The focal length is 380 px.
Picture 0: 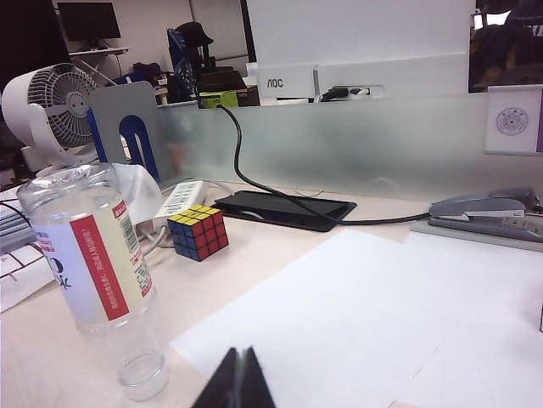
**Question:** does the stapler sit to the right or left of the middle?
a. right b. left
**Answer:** a

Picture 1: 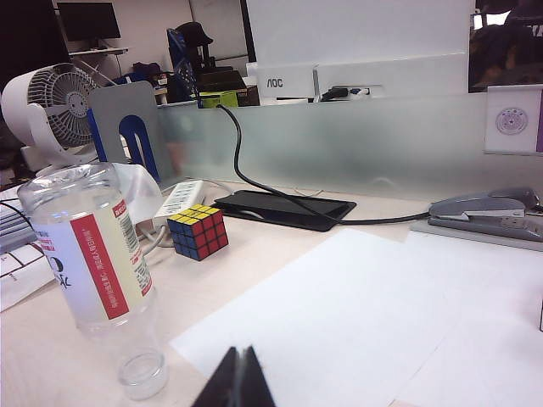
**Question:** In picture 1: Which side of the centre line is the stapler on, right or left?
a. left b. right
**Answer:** b

